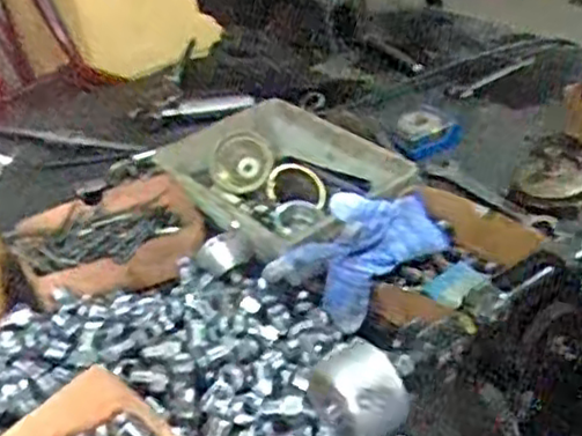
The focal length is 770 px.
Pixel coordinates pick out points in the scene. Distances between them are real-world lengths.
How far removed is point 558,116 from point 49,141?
0.651 meters

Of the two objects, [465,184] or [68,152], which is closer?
[465,184]

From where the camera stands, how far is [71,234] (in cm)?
79.0

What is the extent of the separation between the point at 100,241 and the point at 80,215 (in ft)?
0.129

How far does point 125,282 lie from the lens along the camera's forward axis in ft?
2.374

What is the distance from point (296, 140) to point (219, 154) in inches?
3.78

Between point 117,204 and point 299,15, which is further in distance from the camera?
point 299,15

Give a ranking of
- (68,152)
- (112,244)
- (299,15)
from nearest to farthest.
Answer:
(112,244), (68,152), (299,15)

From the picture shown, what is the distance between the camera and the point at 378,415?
36.8 centimetres

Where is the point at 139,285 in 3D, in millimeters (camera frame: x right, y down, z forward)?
(-142, 63, 728)

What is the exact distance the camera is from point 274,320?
66.9 centimetres

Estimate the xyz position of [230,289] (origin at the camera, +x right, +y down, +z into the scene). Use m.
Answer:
(-0.055, 0.066, 0.715)

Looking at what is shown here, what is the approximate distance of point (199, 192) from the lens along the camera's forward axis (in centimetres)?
81.9

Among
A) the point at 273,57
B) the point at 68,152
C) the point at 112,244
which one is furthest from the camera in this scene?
the point at 273,57

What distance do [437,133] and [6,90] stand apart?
4.720 feet

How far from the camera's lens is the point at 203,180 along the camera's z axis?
0.856 metres

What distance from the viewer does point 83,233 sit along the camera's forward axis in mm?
792

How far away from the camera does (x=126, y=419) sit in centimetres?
52.7

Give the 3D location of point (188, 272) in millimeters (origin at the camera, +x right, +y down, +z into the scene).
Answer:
(-98, 52, 742)

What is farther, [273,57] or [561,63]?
[273,57]

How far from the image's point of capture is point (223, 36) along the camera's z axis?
1287 mm

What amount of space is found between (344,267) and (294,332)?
0.070 metres

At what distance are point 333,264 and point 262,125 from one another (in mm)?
294
